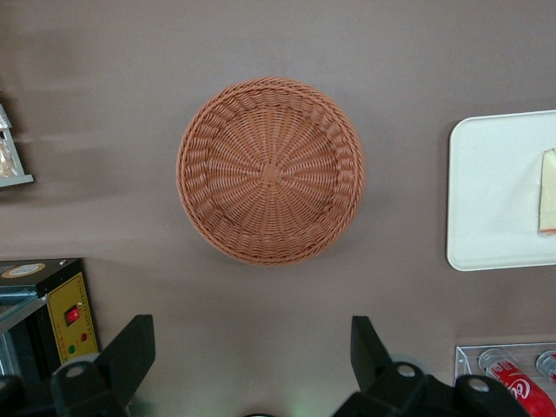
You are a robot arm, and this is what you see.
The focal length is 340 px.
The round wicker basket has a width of 28.9 centimeters.
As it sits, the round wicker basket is 5.8 centimeters tall.
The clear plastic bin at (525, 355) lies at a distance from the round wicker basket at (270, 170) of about 59.5 centimeters.
